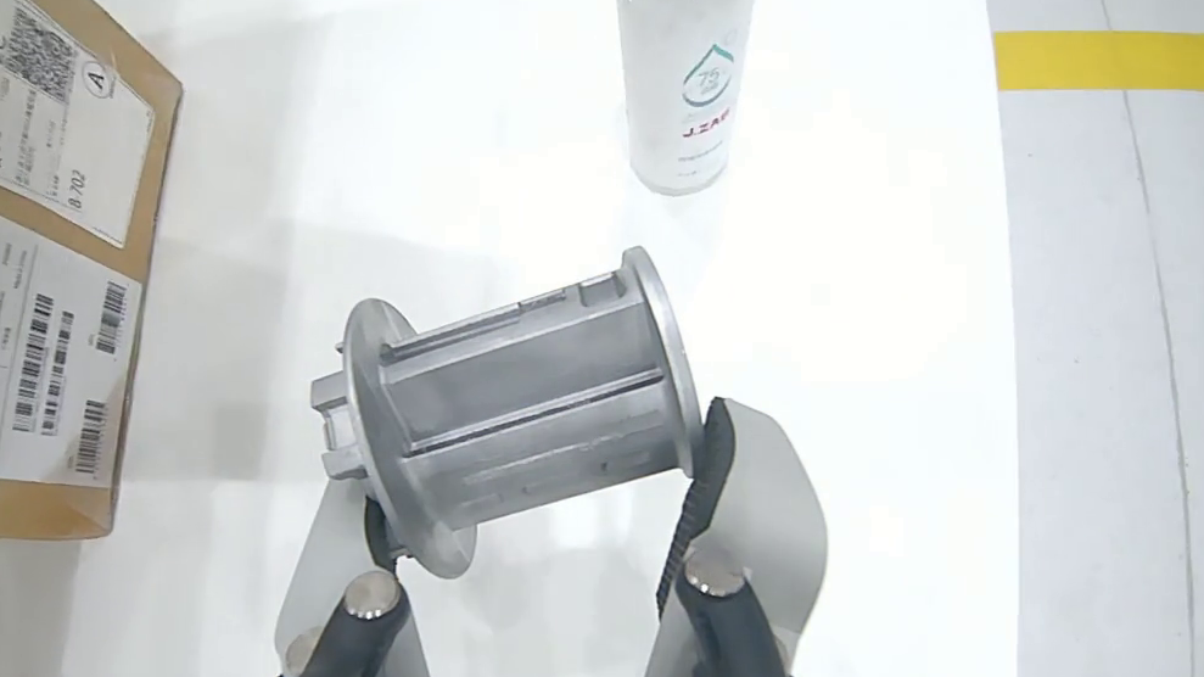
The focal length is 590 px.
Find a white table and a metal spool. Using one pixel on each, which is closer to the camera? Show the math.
White table: at (408, 83), depth ≈ 27.4 cm
Metal spool: at (515, 407), depth ≈ 11.0 cm
Comparison: 11.0 < 27.4
Closer: metal spool
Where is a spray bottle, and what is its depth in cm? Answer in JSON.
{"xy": [682, 59], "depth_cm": 16.9}
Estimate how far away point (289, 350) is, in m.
0.266
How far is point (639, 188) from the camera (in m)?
0.247
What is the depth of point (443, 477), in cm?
10.9
